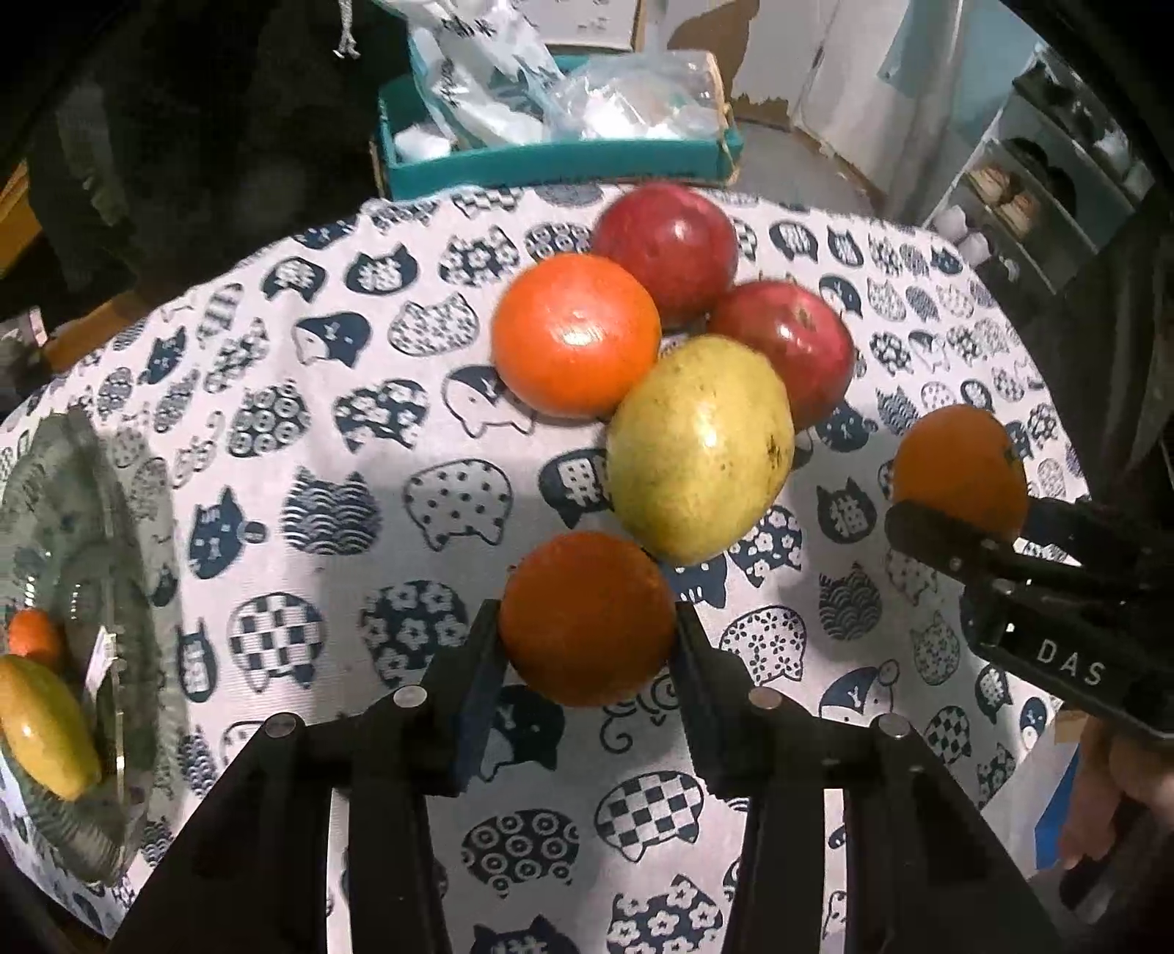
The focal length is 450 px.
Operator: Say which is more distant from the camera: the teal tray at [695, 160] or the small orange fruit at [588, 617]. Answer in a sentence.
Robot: As for the teal tray at [695, 160] and the small orange fruit at [588, 617], the farther away is the teal tray.
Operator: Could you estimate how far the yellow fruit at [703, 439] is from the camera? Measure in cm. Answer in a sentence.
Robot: The yellow fruit at [703, 439] is at a depth of 12.6 centimeters.
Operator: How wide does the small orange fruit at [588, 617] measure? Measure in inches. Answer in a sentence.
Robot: The real-world width of the small orange fruit at [588, 617] is close to 1.6 inches.
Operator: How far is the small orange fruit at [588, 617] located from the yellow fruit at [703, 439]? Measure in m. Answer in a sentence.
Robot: Going straight from the small orange fruit at [588, 617] to the yellow fruit at [703, 439] covers 0.063 meters.
